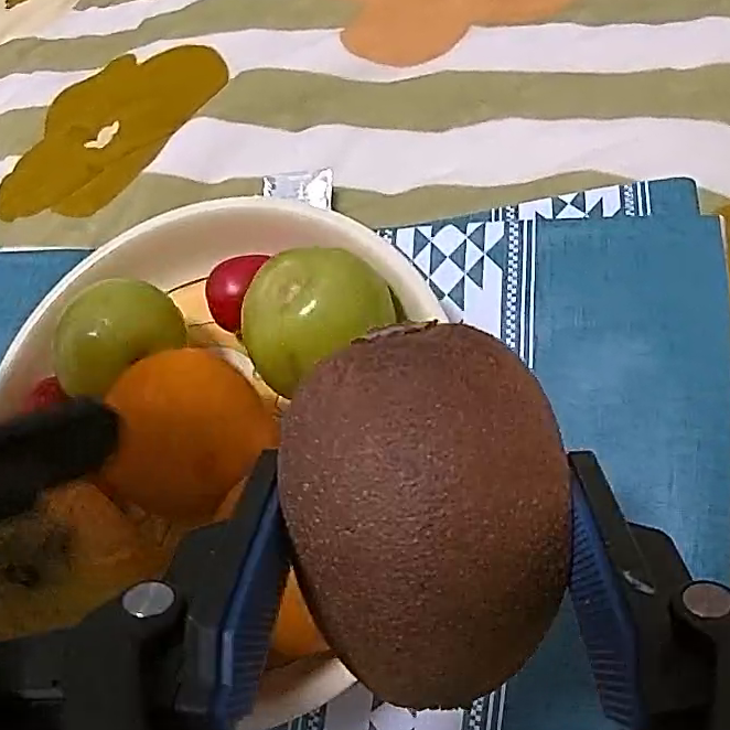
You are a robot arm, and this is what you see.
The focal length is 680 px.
**Question:** How wide is the brown kiwi near (x=422, y=464) where the fingers would close on it?
(A) 15 mm (B) 8 mm (C) 44 mm (D) 25 mm
**Answer:** (C) 44 mm

